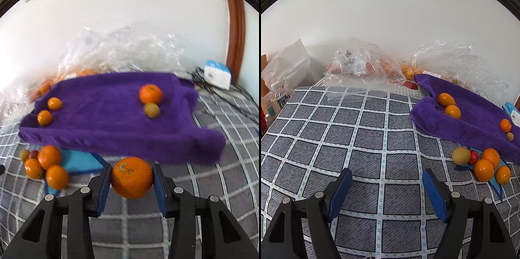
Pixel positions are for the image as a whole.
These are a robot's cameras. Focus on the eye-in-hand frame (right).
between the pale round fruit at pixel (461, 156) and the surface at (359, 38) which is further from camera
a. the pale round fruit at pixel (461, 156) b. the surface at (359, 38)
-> b
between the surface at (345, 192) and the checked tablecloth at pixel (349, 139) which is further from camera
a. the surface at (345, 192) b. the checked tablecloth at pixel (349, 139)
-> b
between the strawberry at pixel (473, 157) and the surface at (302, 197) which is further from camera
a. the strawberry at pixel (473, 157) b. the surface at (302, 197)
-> a
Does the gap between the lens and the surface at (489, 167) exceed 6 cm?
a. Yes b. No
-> a
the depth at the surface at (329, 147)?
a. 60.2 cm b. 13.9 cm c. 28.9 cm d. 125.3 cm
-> b
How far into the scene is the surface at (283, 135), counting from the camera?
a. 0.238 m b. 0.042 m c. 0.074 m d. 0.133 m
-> d
